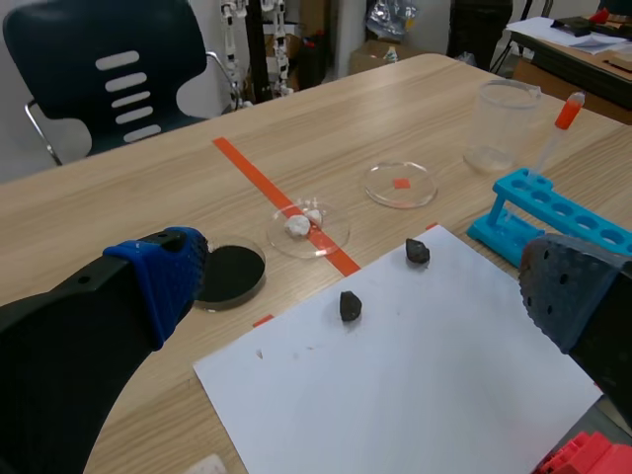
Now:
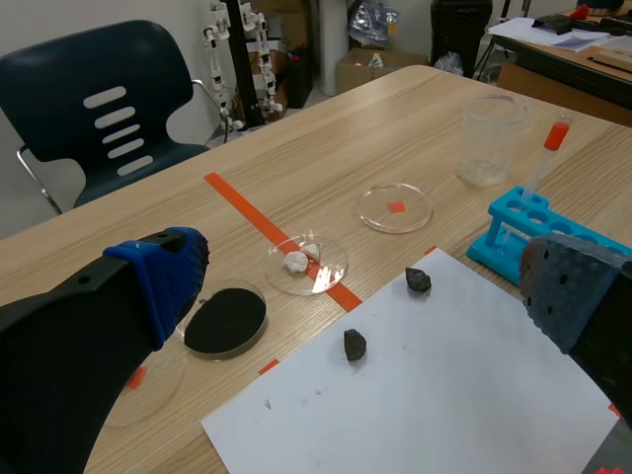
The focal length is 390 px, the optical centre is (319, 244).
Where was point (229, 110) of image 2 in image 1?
[240, 90]
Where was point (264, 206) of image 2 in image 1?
[270, 173]
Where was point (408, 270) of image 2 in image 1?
[408, 240]
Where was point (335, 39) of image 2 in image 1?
[352, 28]
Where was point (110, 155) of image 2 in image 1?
[117, 120]
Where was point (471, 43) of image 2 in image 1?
[488, 45]
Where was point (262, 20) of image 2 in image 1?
[280, 2]
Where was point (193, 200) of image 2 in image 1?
[199, 161]
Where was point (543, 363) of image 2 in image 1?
[533, 339]
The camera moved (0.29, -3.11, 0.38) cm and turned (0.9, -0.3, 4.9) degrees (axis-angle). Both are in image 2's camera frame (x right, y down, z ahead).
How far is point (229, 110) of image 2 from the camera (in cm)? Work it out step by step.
In image 1: (240, 90)
Lens distortion: small
Without the rotation = (240, 90) rotated by (-0.9, 0.3, -4.9) degrees = (230, 104)
Parallax in y = 104 - 110 = -6 px, too small to triangulate
Estimated depth: about 203.9 cm
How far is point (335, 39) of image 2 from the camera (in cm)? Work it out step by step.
In image 1: (352, 28)
Lens distortion: small
Without the rotation = (352, 28) rotated by (-0.9, 0.3, -4.9) degrees = (336, 34)
Parallax in y = 34 - 39 = -5 px, too small to triangulate
Estimated depth: about 231.2 cm
